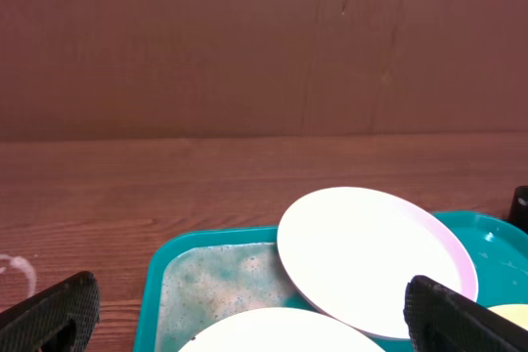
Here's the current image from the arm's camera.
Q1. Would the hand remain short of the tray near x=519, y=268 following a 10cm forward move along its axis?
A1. yes

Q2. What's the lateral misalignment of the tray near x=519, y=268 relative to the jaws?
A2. Roughly 27.9cm to the right.

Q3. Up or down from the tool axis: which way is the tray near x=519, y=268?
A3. The gripper should go down.

